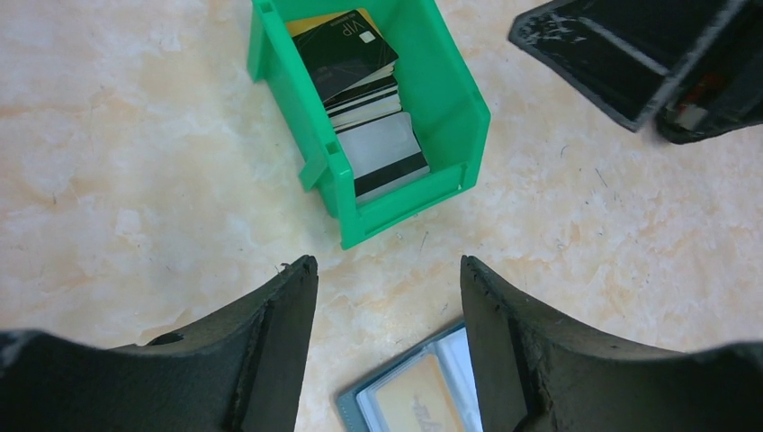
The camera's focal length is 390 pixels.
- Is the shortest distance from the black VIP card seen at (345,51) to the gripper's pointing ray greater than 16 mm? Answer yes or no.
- Yes
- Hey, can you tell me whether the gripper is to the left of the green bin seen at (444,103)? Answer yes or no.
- Yes
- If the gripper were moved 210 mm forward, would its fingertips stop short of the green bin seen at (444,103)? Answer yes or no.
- No
